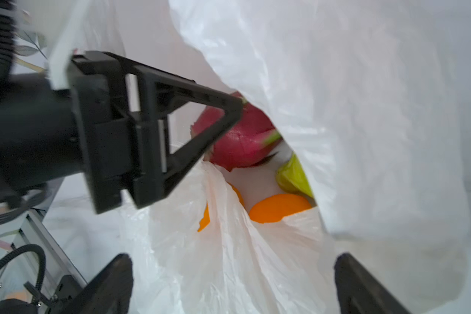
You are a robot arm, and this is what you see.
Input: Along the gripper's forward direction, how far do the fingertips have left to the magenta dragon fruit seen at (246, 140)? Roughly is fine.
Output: 18 cm.
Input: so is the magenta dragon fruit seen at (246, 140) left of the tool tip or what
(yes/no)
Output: No.
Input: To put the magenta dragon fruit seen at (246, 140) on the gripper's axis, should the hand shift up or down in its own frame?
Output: Down.
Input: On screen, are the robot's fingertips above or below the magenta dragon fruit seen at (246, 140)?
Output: Below.
